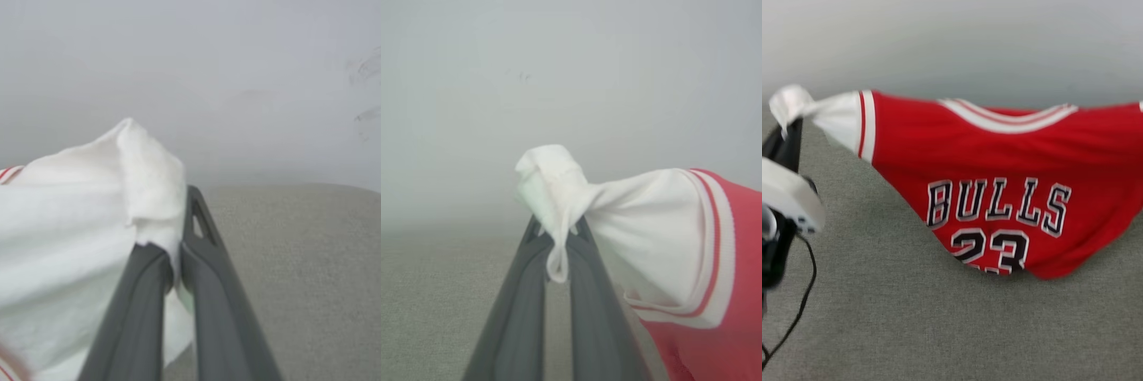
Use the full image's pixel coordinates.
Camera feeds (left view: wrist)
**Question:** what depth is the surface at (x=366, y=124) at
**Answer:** 577 mm

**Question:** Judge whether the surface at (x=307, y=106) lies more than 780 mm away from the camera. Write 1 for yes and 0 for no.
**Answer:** 0

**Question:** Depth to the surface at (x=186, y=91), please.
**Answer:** 537 mm

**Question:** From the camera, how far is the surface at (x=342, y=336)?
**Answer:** 312 mm

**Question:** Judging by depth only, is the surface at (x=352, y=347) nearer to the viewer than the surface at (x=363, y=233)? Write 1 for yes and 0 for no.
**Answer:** 1

